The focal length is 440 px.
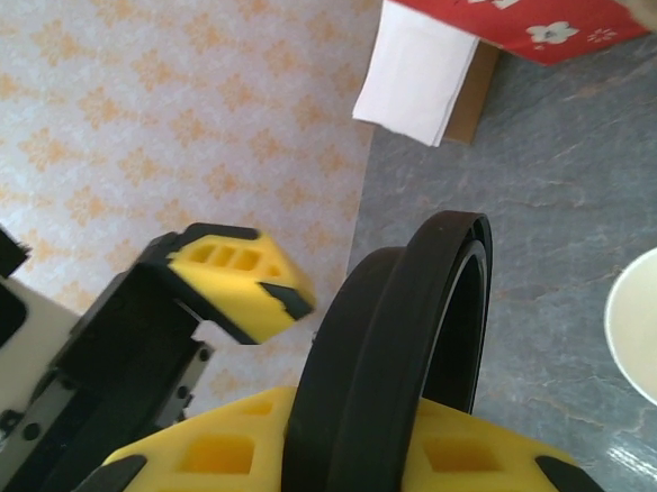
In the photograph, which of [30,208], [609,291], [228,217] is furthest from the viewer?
[228,217]

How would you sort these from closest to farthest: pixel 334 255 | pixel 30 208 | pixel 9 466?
pixel 9 466 < pixel 30 208 < pixel 334 255

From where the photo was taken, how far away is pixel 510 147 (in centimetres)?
45.9

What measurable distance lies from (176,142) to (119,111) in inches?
3.39

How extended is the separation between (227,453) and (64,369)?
0.410ft

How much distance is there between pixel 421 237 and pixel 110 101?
0.680 m

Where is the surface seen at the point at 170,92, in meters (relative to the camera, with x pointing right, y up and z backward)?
(-0.238, 0.231, -0.663)

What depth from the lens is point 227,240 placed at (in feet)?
0.599

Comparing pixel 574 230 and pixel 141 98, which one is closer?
pixel 574 230

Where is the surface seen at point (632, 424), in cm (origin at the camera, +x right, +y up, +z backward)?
(23.0, -13.5, -32.4)

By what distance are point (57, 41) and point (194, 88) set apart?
181mm

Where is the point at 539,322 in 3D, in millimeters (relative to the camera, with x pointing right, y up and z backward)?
(198, -72, -406)

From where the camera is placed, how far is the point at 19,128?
59.5 cm

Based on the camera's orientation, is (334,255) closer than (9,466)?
No

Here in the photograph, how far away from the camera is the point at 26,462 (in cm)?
16.0

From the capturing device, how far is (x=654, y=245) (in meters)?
0.324

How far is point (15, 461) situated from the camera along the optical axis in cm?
15.7

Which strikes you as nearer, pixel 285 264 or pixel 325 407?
pixel 325 407

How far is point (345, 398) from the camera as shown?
0.061 m

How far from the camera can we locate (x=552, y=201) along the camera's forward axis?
406 millimetres

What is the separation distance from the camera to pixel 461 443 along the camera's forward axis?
69 mm

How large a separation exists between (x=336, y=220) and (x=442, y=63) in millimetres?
388

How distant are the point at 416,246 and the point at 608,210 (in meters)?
0.362
